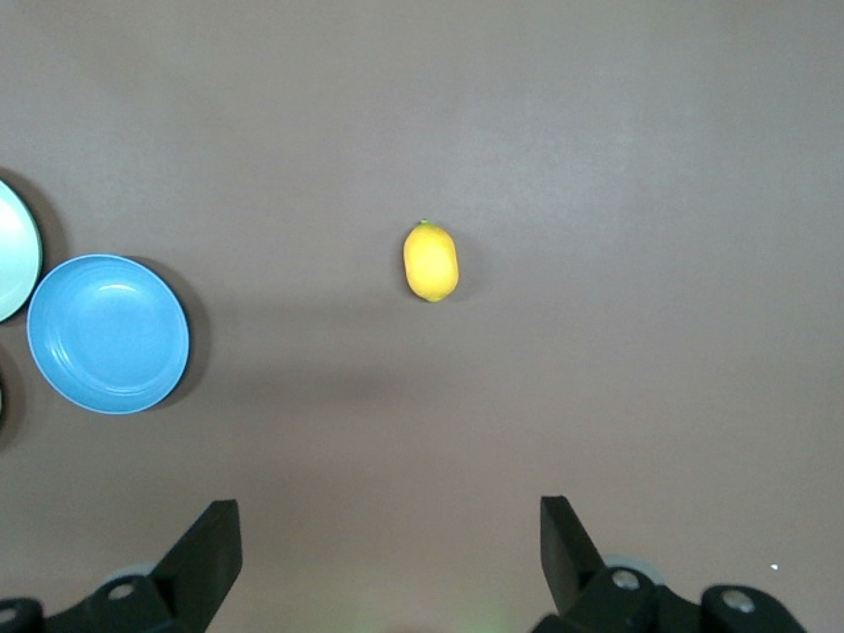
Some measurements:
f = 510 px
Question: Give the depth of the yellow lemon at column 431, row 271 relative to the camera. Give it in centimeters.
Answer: Approx. 55.4 cm

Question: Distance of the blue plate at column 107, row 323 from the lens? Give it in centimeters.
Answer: Approx. 62.3 cm

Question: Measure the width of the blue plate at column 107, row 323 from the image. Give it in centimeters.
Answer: Approx. 19.1 cm

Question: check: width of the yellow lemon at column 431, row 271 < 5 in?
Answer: Yep

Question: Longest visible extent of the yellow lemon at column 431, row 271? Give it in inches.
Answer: Approx. 3.6 in

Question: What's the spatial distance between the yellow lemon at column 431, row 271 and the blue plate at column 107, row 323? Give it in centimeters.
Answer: Approx. 40.9 cm

